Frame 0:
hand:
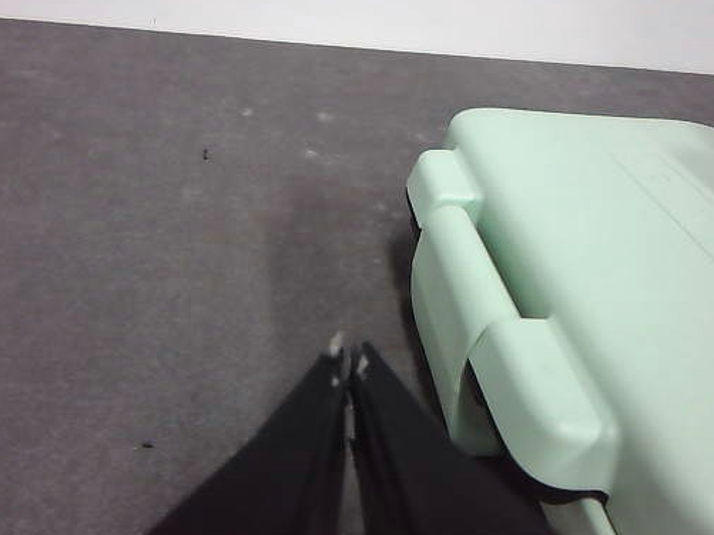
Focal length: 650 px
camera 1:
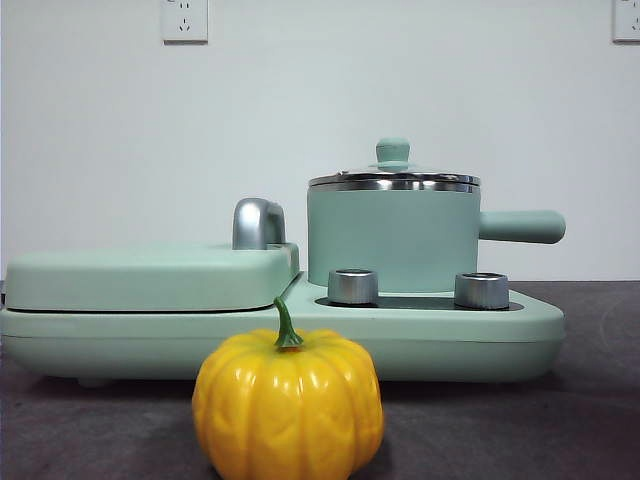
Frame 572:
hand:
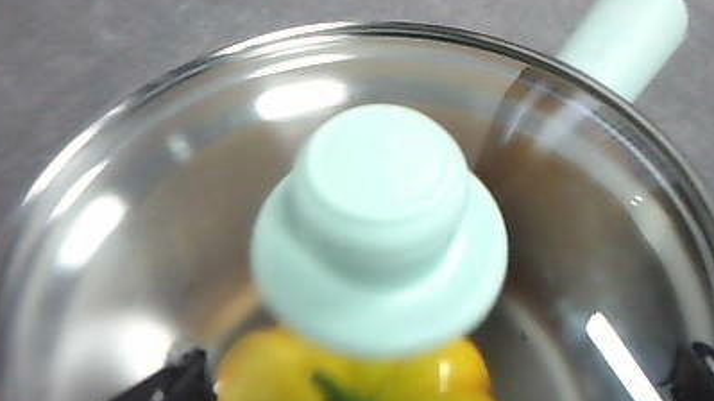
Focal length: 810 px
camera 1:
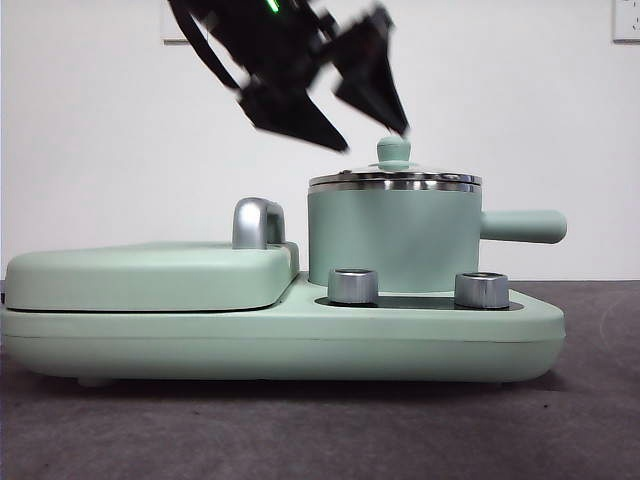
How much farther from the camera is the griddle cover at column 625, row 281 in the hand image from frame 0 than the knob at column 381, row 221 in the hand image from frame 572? 8.6 cm
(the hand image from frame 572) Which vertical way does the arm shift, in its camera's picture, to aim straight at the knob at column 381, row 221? Up
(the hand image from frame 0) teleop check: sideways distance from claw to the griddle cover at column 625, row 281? 9.3 cm right
